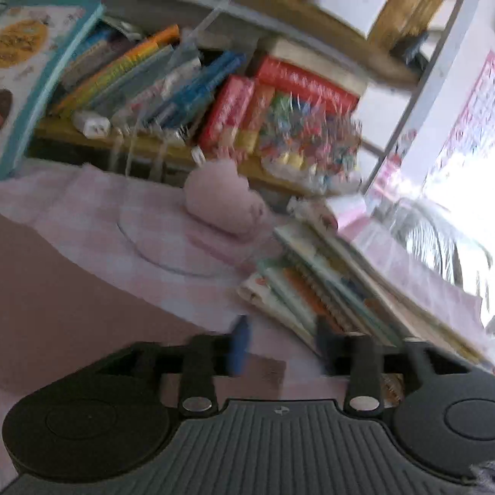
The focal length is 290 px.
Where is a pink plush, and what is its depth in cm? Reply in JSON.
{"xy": [220, 198], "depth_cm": 32.0}
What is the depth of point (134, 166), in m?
0.370
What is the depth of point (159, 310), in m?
0.198
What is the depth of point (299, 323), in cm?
23.8
